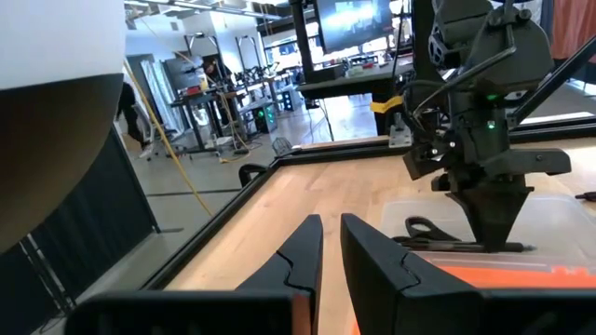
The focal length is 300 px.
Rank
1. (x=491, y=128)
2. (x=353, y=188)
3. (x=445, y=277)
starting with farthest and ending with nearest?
(x=353, y=188) → (x=491, y=128) → (x=445, y=277)

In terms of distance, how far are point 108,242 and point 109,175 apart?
48.5 cm

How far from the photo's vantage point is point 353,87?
1139mm

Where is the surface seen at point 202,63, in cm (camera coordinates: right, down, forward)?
(-132.9, -145.0, 408.0)

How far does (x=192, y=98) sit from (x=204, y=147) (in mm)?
697

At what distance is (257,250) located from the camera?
0.45m

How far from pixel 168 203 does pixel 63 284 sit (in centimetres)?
124.1

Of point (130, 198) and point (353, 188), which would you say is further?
point (130, 198)

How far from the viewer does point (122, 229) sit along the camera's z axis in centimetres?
223.3

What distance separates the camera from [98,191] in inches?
83.02

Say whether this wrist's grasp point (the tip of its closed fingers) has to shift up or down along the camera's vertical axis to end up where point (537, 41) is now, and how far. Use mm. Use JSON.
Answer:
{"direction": "up", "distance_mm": 134}

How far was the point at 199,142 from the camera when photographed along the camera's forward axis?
4250 mm

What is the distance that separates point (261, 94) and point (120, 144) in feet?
8.62

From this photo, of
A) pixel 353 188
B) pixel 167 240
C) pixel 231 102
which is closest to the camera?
pixel 353 188

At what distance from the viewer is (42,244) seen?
1.75 m

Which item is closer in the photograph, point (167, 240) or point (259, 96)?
point (167, 240)

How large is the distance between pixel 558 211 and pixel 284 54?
463.3 centimetres

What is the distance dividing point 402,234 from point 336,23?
979mm

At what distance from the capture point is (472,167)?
32.7cm

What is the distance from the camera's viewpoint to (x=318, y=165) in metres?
0.74

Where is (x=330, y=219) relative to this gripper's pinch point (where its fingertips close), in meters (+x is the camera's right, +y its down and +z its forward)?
(0.038, 0.061, 0.384)

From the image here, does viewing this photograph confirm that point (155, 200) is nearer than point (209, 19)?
Yes

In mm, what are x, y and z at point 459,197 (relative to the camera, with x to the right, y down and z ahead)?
(184, 32, 347)

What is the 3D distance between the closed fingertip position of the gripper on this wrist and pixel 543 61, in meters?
0.28

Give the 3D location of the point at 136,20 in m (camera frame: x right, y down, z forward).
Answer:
(-2.217, -2.023, 4.037)

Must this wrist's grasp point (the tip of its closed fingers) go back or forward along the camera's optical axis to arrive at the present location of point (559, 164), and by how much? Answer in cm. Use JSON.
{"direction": "forward", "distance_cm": 14.7}

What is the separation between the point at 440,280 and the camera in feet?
0.20
